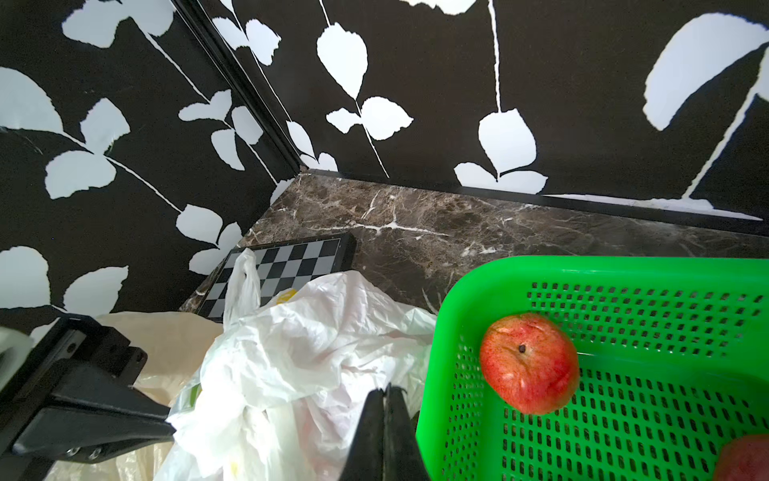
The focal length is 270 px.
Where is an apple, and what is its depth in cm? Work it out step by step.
Location: (530, 363)
Edge pixels: (498, 393), (563, 332)
Size in pixels = √((563 - 498)² + (393 - 332)²) = 89 px
True size ≈ 6.8 cm
Depth = focal length × true size / size in pixels = 270 × 6.8 / 89 = 20.6 cm
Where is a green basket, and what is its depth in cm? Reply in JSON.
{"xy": [666, 323], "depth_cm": 20.3}
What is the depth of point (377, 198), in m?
0.511
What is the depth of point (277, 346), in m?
0.187
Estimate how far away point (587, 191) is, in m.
0.360
